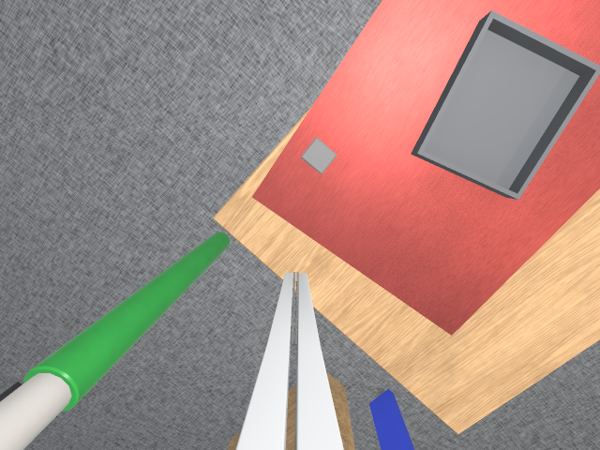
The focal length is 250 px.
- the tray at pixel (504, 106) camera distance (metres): 0.303
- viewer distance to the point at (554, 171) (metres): 0.321
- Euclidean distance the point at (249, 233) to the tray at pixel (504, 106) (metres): 0.356
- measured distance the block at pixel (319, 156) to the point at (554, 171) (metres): 0.305
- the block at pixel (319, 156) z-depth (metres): 0.286
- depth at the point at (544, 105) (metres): 0.301
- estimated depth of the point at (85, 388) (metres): 0.420
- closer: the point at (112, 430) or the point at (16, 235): point at (16, 235)
